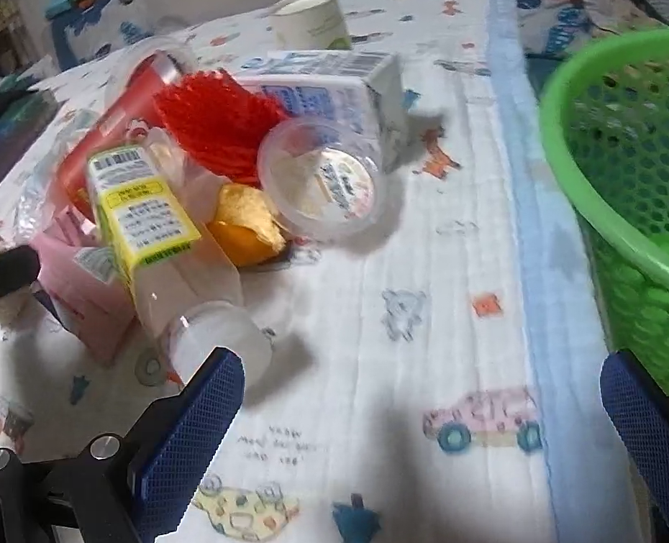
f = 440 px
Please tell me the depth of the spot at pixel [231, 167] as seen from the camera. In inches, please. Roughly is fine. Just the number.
10
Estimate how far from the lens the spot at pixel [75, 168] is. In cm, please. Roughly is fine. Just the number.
27
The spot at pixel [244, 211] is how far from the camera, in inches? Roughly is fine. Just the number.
10
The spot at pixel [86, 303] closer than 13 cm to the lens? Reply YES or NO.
NO
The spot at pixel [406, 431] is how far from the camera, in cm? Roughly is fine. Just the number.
17
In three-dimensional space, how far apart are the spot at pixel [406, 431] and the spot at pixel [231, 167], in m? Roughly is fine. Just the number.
0.17
